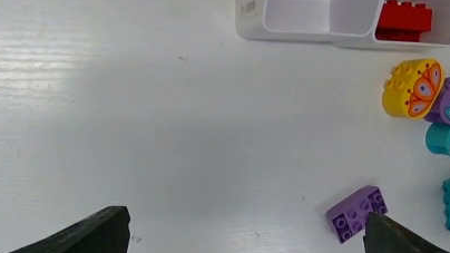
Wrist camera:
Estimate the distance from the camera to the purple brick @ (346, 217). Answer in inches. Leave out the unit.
17.4
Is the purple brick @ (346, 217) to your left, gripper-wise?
no
